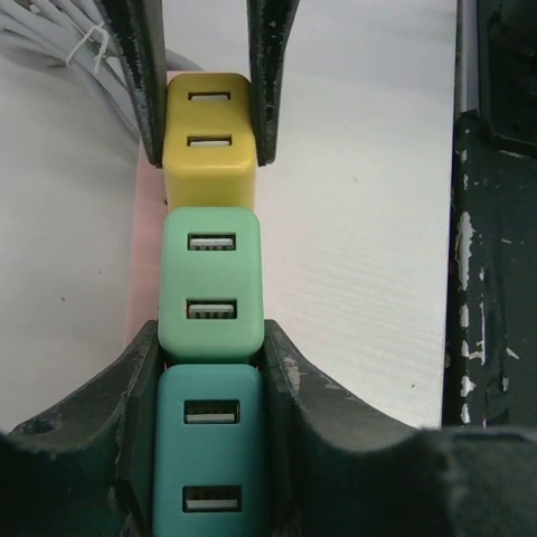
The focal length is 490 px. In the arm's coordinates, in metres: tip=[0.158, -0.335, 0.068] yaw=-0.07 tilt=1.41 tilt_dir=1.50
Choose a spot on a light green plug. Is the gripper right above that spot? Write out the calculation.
Light green plug: pixel (209, 285)
Spot straight below the gripper: (214, 330)
Gap right in the picture ≈ -0.002 m
Gap up in the picture ≈ -0.002 m
Picture right, in the arm's axes = (cos(yaw), sin(yaw)) = (cos(-0.07), sin(-0.07)) = (0.998, -0.070)
Picture up, in the arm's axes = (-sin(yaw), cos(yaw)) = (0.070, 0.998)
Move = gap right * picture right + gap up * picture up = -0.002 * (0.998, -0.070) + (-0.002) * (0.070, 0.998) = (-0.002, -0.002) m
New position = tip + move = (0.158, -0.335) + (-0.002, -0.002) = (0.156, -0.337) m
Length of the move = sqrt((-0.002)^2 + (-0.002)^2) = 0.003 m
Lined up (within 0.02 m)? 0.003 < 0.02, so yes
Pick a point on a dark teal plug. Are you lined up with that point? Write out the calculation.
Dark teal plug: pixel (207, 448)
Spot straight below the gripper: (214, 330)
Gap right in the picture ≈ -0.002 m
Gap up in the picture ≈ -0.039 m
Picture right, in the arm's axes = (cos(yaw), sin(yaw)) = (cos(-0.07), sin(-0.07)) = (0.998, -0.070)
Picture up, in the arm's axes = (-sin(yaw), cos(yaw)) = (0.070, 0.998)
Move = gap right * picture right + gap up * picture up = -0.002 * (0.998, -0.070) + (-0.039) * (0.070, 0.998) = (-0.005, -0.039) m
New position = tip + move = (0.158, -0.335) + (-0.005, -0.039) = (0.153, -0.374) m
Length of the move = sqrt((-0.005)^2 + (-0.039)^2) = 0.039 m
Lined up (within 0.02 m)? 0.039 >= 0.02, so no
